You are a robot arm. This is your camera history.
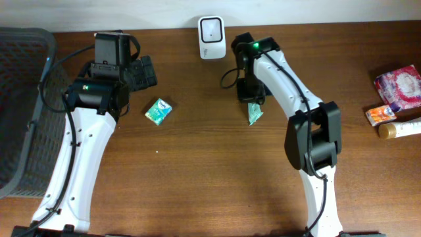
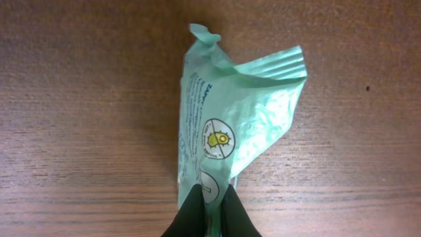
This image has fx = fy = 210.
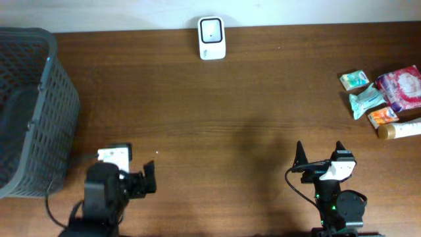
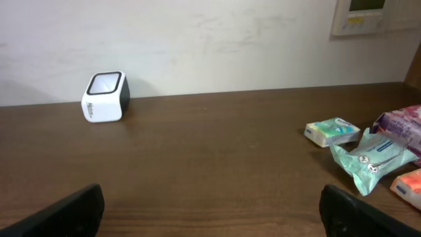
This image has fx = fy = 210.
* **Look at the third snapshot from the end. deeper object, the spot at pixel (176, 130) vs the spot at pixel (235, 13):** spot at pixel (176, 130)
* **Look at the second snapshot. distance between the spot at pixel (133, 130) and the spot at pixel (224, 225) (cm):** 9.1
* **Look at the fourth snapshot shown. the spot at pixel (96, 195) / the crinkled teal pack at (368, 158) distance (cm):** 33.6
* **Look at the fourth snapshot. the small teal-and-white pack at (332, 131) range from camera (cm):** 37.2
